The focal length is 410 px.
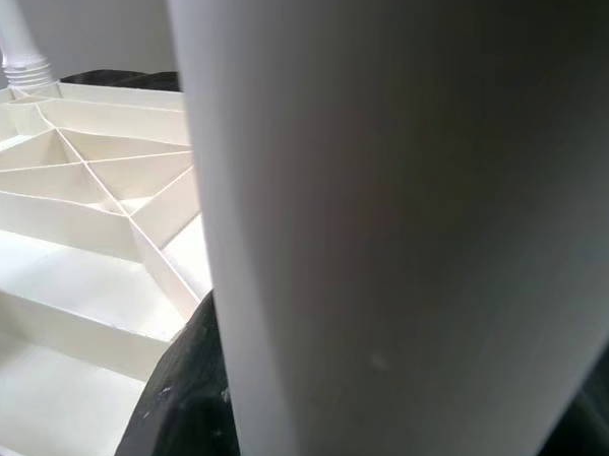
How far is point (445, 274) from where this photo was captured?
0.047 meters

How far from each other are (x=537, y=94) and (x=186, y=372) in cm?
5.8

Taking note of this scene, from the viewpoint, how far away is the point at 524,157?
0.135 ft

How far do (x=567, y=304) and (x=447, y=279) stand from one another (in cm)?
1.6

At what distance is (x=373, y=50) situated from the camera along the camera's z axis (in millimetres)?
41

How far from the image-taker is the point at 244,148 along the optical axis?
0.050 metres

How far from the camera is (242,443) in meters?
0.064

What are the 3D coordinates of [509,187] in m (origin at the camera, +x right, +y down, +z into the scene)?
(0.021, -0.004, 0.042)

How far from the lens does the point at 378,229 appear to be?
0.046 metres

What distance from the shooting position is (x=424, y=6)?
0.038 metres

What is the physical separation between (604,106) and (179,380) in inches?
2.49

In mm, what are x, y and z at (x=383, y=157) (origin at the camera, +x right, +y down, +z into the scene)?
(8, -7, 43)

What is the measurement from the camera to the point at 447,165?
0.138 feet

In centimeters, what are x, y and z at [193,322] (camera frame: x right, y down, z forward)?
(-1.9, 1.6, 7.1)

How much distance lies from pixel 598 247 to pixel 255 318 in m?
0.043

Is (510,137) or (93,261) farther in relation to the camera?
(93,261)

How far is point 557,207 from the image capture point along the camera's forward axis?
4.3 cm

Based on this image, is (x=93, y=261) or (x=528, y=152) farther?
(x=93, y=261)

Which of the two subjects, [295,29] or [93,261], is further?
[93,261]

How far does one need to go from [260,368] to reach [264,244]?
0.76 inches
